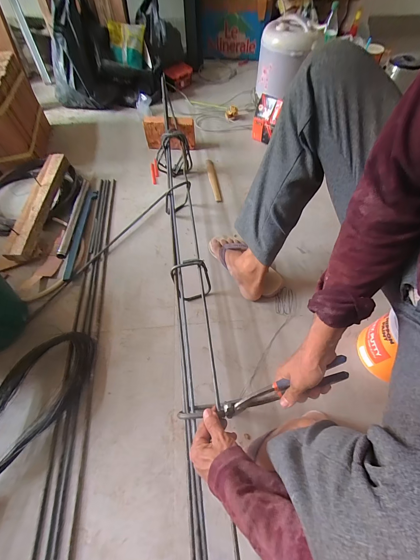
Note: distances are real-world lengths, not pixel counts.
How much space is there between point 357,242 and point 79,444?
0.637 meters

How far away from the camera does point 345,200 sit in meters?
0.423

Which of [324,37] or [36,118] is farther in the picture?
[324,37]

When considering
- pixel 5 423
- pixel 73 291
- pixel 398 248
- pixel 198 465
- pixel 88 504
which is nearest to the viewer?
pixel 398 248

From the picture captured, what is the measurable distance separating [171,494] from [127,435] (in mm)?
143

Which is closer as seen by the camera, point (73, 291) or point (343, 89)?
point (343, 89)

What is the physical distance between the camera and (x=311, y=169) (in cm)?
44.4

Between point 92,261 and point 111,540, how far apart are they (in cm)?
63.6

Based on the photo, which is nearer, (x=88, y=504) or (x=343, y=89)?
(x=343, y=89)

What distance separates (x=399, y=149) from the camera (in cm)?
25.1

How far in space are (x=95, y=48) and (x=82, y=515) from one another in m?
1.461

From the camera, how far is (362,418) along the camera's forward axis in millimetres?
498

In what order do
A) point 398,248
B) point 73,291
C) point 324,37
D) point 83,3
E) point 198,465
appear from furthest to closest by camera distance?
point 324,37
point 83,3
point 73,291
point 198,465
point 398,248

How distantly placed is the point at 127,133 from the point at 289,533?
4.160 feet

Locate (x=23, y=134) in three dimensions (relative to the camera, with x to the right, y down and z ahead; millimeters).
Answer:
(-633, -490, 910)

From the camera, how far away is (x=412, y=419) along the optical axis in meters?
0.160

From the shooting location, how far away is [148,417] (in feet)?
1.734

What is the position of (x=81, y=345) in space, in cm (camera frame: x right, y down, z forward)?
(-29.8, 15.8, 58.0)

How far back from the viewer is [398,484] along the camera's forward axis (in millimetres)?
104

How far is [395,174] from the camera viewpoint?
262 millimetres

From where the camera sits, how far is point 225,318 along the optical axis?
0.642 m

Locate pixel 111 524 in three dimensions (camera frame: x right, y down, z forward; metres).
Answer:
(-0.182, 0.455, 0.433)

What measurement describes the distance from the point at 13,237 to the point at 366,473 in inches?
36.07
